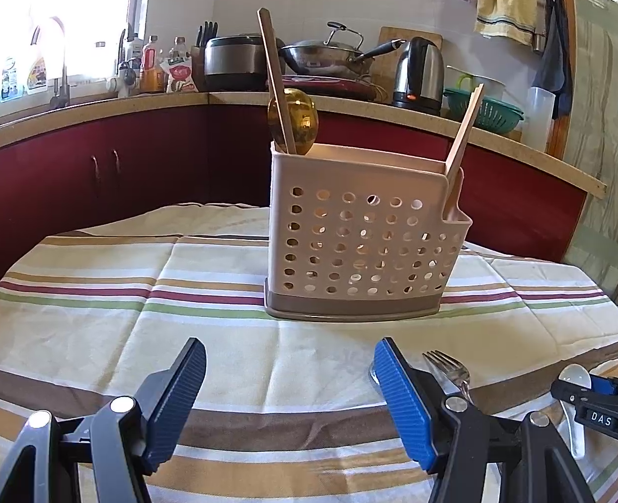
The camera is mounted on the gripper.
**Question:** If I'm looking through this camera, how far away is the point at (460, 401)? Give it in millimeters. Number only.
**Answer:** 73

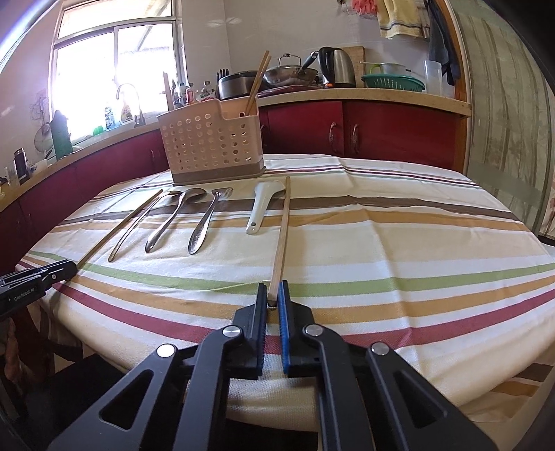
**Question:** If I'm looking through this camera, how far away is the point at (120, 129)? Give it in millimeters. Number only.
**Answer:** 1048

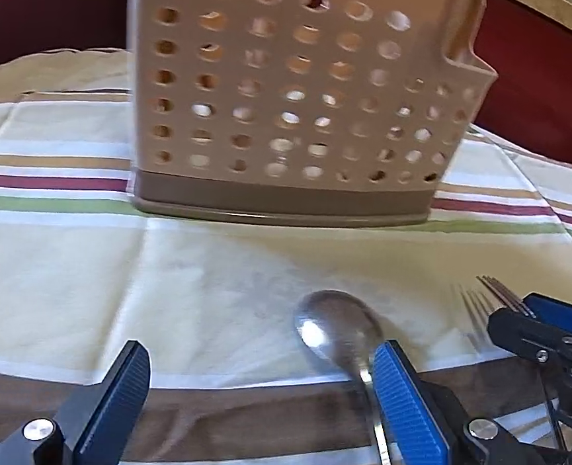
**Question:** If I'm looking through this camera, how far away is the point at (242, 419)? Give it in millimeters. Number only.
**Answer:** 139

